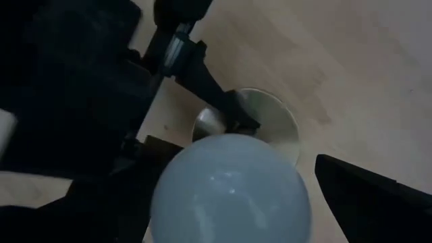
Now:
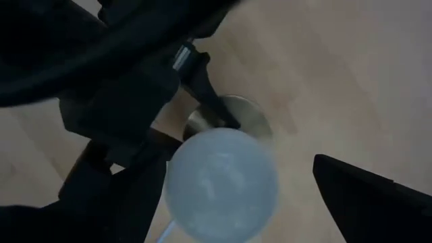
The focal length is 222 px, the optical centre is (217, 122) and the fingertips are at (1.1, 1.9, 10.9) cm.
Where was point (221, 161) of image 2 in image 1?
[227, 181]
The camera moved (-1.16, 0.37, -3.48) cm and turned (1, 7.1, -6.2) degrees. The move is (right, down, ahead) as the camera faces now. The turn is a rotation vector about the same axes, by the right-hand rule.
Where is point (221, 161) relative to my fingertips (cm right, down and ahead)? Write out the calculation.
Same point in image 1: (227, 181)
Lens distortion: small
Without the rotation = (227, 181) rotated by (-1, -7.1, 6.2) degrees = (193, 185)
Parallax in x = 193 − 221 = -28 px
Pixels from centre = 193 − 217 = -24 px
Depth = (focal length × move right − pixels from centre × move ahead) / parallax = (222 × (-1.16) − (-24) × (-3.48)) / (-28) = (-257.52 − 83.52) / (-28) = -341.04 / (-28) = 12.2 cm
Right of the camera = (x − centre x) × depth / focal length = (221 − 217) × 12.2 / 222 = 0.2 cm
Down from the camera = (y − centre y) × depth / focal length = (161 − 122) × 12.2 / 222 = 2.1 cm
From the fingertips = (right, down, depth) − fingertips = (0.2, 2.1, 12.2) − (1.1, 1.9, 10.9) = (-0.9, 0.2, 1.3) cm
Between the fingers? maybe
